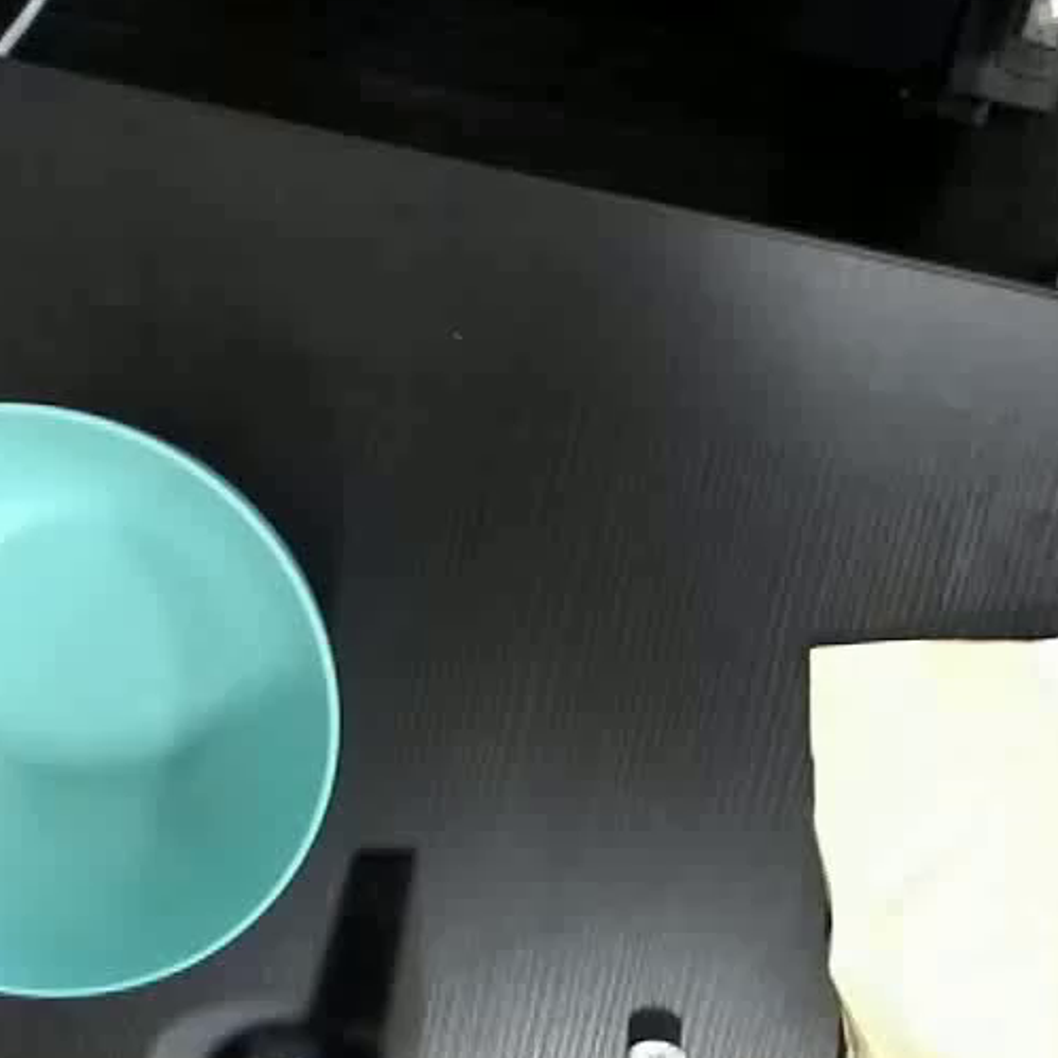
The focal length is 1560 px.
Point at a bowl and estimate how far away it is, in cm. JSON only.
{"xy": [26, 651], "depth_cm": 48.9}
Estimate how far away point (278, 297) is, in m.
0.466
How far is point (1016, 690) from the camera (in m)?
0.497
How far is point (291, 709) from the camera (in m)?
0.458
